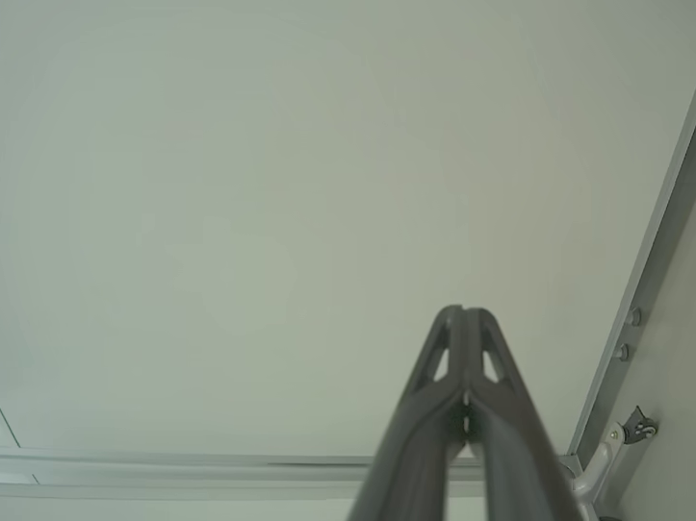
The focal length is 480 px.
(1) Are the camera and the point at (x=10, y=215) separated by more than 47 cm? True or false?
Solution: true
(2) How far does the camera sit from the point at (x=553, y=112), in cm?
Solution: 64.3 cm
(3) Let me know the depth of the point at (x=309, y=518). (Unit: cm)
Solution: 86.5 cm
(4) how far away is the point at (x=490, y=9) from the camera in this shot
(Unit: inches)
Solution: 23.6 in
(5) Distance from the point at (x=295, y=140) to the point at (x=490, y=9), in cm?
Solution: 32.2 cm
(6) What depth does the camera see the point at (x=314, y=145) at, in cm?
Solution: 71.7 cm
